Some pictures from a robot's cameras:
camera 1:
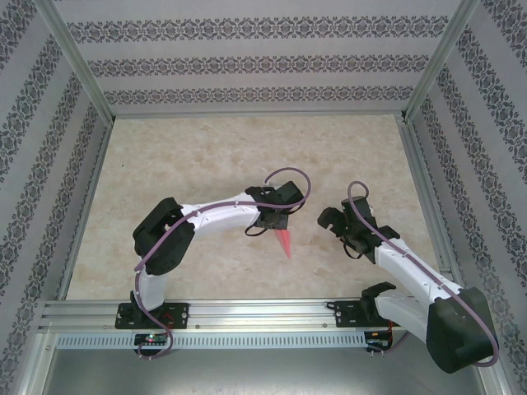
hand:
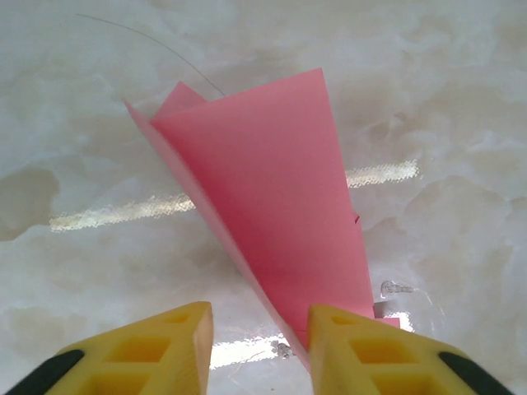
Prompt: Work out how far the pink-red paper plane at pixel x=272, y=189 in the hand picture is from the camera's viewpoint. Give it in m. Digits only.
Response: 0.131

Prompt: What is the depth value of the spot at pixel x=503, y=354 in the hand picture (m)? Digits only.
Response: 0.144

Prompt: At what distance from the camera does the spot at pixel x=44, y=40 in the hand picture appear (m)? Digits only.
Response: 0.127

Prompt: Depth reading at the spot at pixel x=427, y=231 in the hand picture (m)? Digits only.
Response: 0.139

